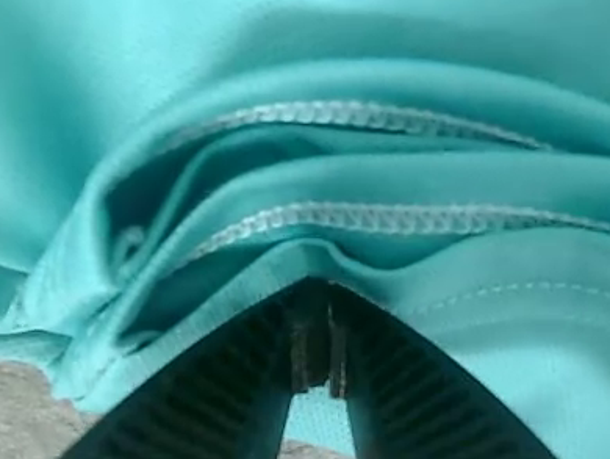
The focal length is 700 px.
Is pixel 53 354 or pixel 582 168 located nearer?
pixel 582 168

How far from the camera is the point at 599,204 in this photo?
0.106 m

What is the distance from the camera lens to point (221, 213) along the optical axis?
112mm

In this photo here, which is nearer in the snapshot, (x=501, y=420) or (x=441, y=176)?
(x=501, y=420)

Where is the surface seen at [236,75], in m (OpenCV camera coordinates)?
(-0.010, -0.022, 0.103)

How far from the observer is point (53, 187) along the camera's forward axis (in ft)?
0.394

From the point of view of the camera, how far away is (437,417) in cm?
8.7

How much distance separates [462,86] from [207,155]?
40 mm

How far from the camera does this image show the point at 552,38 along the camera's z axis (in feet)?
0.315

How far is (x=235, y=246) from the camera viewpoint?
4.54 inches

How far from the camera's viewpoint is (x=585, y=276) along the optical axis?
11.3cm

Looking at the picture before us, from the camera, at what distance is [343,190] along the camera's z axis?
109mm

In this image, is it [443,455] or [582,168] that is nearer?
[443,455]

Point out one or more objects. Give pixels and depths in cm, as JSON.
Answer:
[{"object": "teal shirt", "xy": [485, 124], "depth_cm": 10.2}]

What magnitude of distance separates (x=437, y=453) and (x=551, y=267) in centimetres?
4.4

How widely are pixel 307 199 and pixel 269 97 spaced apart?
0.017 metres

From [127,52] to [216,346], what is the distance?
0.044 m

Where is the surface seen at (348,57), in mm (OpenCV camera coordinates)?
(6, -25, 100)
